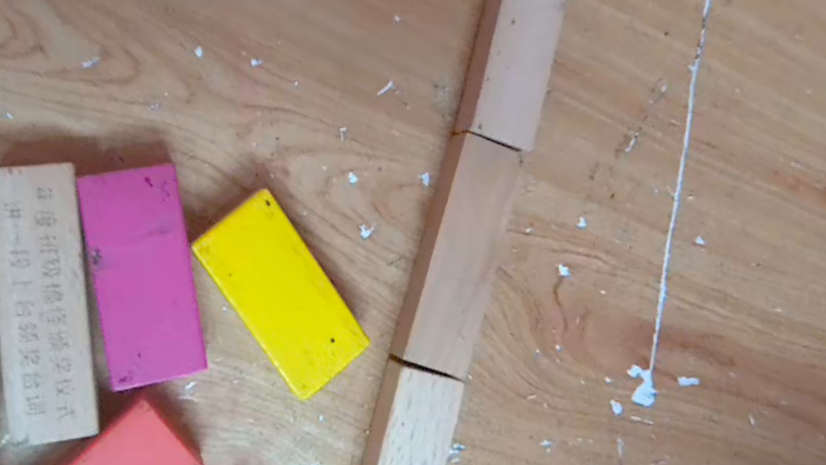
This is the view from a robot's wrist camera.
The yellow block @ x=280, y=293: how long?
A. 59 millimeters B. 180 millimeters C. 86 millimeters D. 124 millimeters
A
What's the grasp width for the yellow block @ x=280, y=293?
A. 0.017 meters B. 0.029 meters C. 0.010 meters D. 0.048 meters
B
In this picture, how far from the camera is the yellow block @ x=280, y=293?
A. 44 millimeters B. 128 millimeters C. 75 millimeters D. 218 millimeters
D
